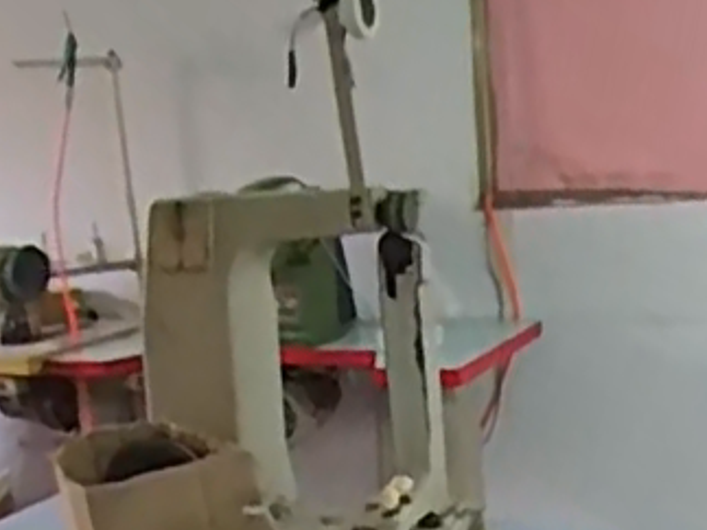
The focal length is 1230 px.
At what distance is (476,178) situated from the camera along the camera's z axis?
2944 millimetres

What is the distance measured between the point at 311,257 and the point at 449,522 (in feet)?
5.486

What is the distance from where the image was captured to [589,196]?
113.82 inches

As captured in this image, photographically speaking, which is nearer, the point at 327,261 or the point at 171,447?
the point at 171,447

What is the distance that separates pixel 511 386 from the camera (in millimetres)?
2918

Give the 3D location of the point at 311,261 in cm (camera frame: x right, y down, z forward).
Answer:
(-9.9, -0.8, 294.8)

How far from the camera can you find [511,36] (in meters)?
2.872

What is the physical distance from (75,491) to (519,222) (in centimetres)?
183.9

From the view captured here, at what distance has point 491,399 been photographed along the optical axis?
114.30 inches

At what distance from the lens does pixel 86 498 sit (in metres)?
1.242

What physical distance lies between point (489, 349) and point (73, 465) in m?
1.730

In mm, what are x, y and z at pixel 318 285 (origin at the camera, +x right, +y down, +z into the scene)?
(-84, 50, 2965)

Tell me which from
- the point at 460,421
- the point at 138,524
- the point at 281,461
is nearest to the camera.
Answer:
the point at 138,524

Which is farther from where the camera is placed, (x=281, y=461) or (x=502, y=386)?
(x=502, y=386)

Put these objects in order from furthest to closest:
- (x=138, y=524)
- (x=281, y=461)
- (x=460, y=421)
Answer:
(x=460, y=421)
(x=281, y=461)
(x=138, y=524)

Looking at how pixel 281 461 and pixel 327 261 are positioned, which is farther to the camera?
pixel 327 261

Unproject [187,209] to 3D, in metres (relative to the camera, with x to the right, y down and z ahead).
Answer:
(-0.184, -0.062, 1.372)

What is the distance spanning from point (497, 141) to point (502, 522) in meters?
0.894

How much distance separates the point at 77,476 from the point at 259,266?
0.980ft

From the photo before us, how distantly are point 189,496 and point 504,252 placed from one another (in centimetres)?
174.9

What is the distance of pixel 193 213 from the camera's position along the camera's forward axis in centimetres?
136.5

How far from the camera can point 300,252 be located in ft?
9.546

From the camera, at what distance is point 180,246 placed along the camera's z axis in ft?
4.481
